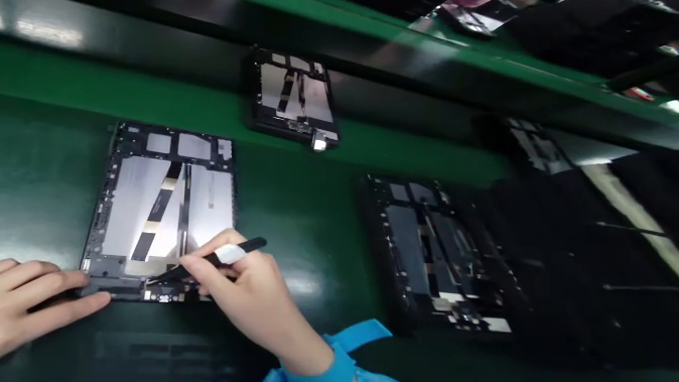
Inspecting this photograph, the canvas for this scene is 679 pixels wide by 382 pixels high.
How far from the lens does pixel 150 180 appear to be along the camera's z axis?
0.304m

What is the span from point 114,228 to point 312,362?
0.671 feet

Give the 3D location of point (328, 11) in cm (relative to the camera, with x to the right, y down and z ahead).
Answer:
(-0.2, -62.8, 86.0)

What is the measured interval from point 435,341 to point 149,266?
339 millimetres

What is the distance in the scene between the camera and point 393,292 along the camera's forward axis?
46.9 centimetres

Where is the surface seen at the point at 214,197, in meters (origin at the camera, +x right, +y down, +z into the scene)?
(-0.128, 0.016, 0.354)

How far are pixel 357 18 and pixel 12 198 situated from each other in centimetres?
103.0

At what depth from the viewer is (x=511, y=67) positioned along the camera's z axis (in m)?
1.367

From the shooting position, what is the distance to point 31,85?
0.271 m

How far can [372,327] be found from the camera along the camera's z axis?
334 millimetres

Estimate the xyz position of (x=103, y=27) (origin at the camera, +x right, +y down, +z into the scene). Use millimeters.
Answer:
(-344, -345, 378)

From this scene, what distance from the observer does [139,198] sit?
0.951 ft

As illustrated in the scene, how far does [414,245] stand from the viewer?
53.0 cm

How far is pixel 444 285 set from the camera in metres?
0.531

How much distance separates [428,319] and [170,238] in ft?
1.051

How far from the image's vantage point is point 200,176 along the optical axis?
350mm

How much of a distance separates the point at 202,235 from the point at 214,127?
0.201 meters
